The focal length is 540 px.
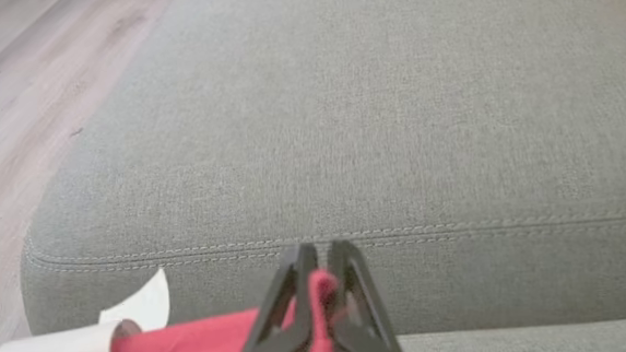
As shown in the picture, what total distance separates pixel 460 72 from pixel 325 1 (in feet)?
0.656

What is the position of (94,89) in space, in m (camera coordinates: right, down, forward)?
(-0.576, -0.228, 1.436)

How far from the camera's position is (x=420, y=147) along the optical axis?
36.5cm

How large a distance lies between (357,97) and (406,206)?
0.109 meters

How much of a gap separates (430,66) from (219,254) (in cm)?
21.8

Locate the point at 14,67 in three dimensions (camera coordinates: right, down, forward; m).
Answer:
(-0.928, -0.337, 1.691)

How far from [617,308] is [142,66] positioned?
480 mm

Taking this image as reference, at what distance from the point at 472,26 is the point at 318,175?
0.204m

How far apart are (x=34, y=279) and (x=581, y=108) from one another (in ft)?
1.342

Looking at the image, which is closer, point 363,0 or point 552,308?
point 552,308

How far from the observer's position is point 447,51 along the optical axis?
0.436 meters

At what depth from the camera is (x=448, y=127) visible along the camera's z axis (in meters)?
0.370

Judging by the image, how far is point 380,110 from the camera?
39.6cm

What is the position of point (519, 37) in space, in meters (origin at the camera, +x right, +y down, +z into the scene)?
(0.167, -0.111, 0.441)

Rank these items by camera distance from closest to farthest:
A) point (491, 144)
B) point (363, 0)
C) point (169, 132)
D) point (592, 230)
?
point (592, 230)
point (491, 144)
point (169, 132)
point (363, 0)

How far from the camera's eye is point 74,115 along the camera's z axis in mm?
1342

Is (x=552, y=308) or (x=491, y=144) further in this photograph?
(x=491, y=144)

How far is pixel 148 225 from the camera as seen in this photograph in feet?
1.244

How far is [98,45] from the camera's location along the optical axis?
167.9cm

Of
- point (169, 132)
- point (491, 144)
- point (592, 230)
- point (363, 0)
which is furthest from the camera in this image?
point (363, 0)

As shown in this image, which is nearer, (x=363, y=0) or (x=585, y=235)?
(x=585, y=235)

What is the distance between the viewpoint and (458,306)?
0.332 metres

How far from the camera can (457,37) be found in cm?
45.1
